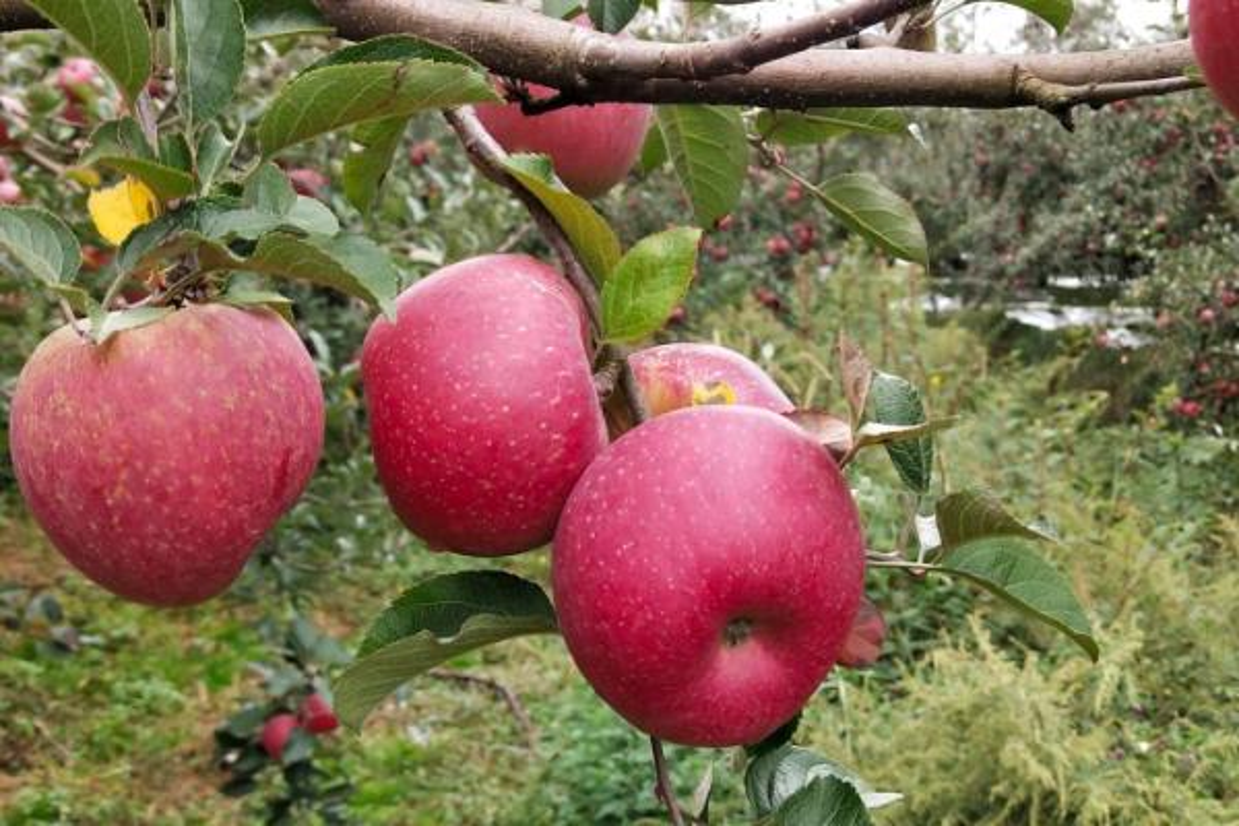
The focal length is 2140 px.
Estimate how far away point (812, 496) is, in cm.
55.1
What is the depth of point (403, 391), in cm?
58.5
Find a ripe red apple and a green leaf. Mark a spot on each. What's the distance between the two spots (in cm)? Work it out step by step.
Ripe red apple: at (709, 573), depth: about 54.2 cm
Green leaf: at (366, 98), depth: about 53.3 cm
Offset across the image: about 14.7 cm
Depth offset = 54.2 - 53.3 = 0.9 cm
Total distance = sqrt(offset across the image^2 + depth offset^2) = sqrt(14.7^2 + 0.9^2) = 14.7 cm
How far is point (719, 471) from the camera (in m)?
0.544
